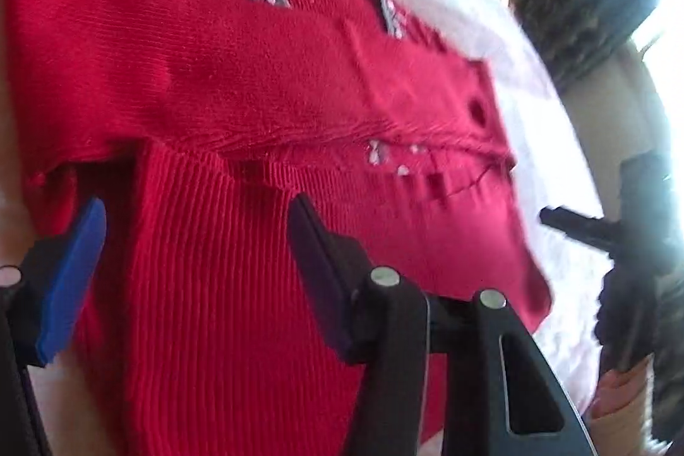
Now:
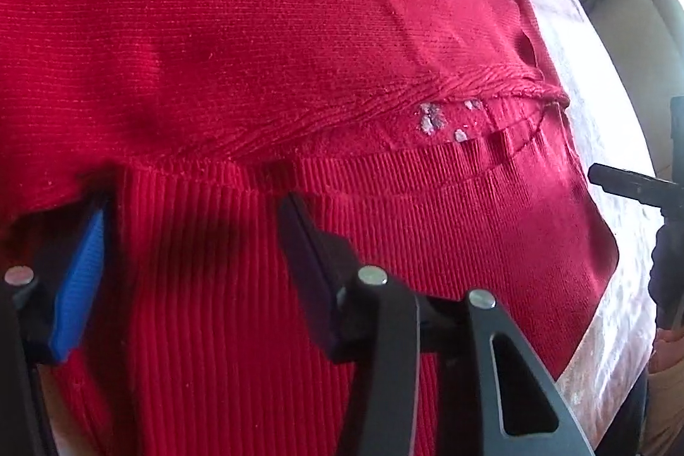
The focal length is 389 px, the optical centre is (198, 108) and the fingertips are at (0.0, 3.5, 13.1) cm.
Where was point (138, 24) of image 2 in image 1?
[158, 43]
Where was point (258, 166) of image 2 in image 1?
[236, 161]
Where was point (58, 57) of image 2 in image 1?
[96, 57]
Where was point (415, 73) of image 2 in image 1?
[368, 114]
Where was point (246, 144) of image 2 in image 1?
[229, 143]
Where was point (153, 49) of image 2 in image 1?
[168, 65]
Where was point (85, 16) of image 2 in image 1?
[118, 30]
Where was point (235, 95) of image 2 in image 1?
[226, 107]
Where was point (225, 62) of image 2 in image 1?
[220, 82]
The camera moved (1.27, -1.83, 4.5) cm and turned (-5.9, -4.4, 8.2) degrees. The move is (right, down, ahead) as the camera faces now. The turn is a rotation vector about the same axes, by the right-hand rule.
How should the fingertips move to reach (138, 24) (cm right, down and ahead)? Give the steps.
In image 1: (158, 43)
Lens distortion: small
Without the rotation = (158, 43) rotated by (5.9, 4.4, -8.2) degrees = (176, 6)
Disparity in x = 176 - 138 = 38 px
Pixels from centre = 176 - 198 = -22 px
Depth = (focal length * move right - pixels from centre * move ahead) / disparity = (389 * 1.27 - (-22) * 4.5) / 38 = (494.03 - (-99)) / 38 = 593.03 / 38 = 15.6 cm
Right of the camera = (x - centre x) * depth / focal length = (138 - 198) * 15.6 / 389 = -2.4 cm
Down from the camera = (y - centre y) * depth / focal length = (24 - 108) * 15.6 / 389 = -3.4 cm
From the fingertips = (right, down, depth) - fingertips = (-2.4, -3.4, 15.6) - (0.0, 3.5, 13.1) = (-2.4, -6.9, 2.5) cm
Between the fingers? no
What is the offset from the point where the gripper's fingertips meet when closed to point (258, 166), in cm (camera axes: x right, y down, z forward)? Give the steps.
In image 1: (236, 161)
Lens distortion: small
Without the rotation = (236, 161) rotated by (5.9, 4.4, -8.2) degrees = (270, 113)
Disparity in y = 113 - 166 = -53 px
Pixels from centre = 113 - 108 = 5 px
Depth = (focal length * move down - pixels from centre * move ahead) / disparity = (389 * (-1.83) - 5 * 4.5) / (-53) = (-711.87 - 22.5) / (-53) = -734.37 / (-53) = 13.9 cm
Right of the camera = (x - centre x) * depth / focal length = (258 - 198) * 13.9 / 389 = 2.1 cm
Down from the camera = (y - centre y) * depth / focal length = (166 - 108) * 13.9 / 389 = 2.1 cm
From the fingertips = (right, down, depth) - fingertips = (2.1, 2.1, 13.9) - (0.0, 3.5, 13.1) = (2.1, -1.4, 0.8) cm
Between the fingers? maybe
